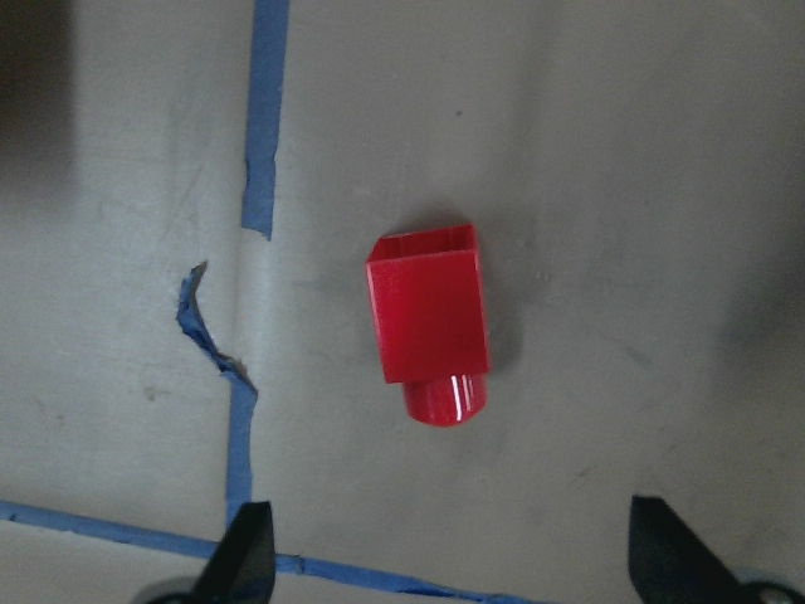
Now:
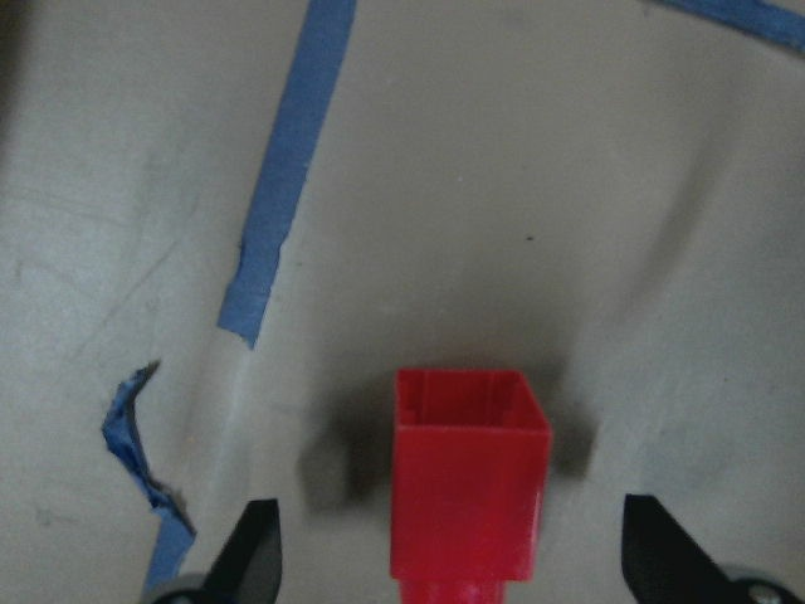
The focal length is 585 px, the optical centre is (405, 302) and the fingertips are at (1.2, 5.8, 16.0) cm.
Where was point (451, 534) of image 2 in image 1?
[424, 341]
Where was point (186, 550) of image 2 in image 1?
[253, 405]
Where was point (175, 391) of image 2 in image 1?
[222, 282]
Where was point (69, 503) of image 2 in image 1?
[164, 380]
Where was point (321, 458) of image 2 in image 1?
[337, 318]
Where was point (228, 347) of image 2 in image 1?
[252, 242]
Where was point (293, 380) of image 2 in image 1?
[303, 260]
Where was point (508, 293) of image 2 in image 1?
[448, 162]
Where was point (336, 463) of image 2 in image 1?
[349, 320]
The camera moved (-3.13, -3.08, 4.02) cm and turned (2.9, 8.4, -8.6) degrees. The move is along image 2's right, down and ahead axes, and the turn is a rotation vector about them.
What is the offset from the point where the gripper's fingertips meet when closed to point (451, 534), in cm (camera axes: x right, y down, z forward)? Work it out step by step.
Match in image 1: (424, 341)
Lens distortion: small
Without the rotation = (424, 341) rotated by (-2.9, -8.4, 8.6) degrees = (330, 367)
Parallax in y = 367 - 534 = -167 px
Pixels from centre = 367 - 302 = 65 px
Depth = (focal length * move down - pixels from centre * move ahead) / parallax = (585 * (-3.08) - 65 * 4.02) / (-167) = (-1801.8 - 261.3) / (-167) = -2063.1 / (-167) = 12.4 cm
Right of the camera = (x - centre x) * depth / focal length = (451 - 405) * 12.4 / 585 = 1.0 cm
Down from the camera = (y - centre y) * depth / focal length = (534 - 302) * 12.4 / 585 = 4.9 cm
From the fingertips = (right, down, depth) - fingertips = (1.0, 4.9, 12.4) - (1.2, 5.8, 16.0) = (-0.2, -0.9, -3.6) cm
Between the fingers? maybe
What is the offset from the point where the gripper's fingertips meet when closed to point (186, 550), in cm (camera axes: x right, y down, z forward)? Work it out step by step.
Match in image 1: (253, 405)
Lens distortion: small
Without the rotation = (253, 405) rotated by (-2.9, -8.4, 8.6) degrees = (138, 410)
Parallax in y = 410 - 550 = -140 px
Pixels from centre = 410 - 302 = 108 px
Depth = (focal length * move down - pixels from centre * move ahead) / parallax = (585 * (-3.08) - 108 * 4.02) / (-140) = (-1801.8 - 434.16) / (-140) = -2235.96 / (-140) = 16.0 cm
Right of the camera = (x - centre x) * depth / focal length = (186 - 405) * 16.0 / 585 = -6.0 cm
Down from the camera = (y - centre y) * depth / focal length = (550 - 302) * 16.0 / 585 = 6.8 cm
From the fingertips = (right, down, depth) - fingertips = (-6.0, 6.8, 16.0) - (1.2, 5.8, 16.0) = (-7.2, 1.0, 0.0) cm
Between the fingers? no
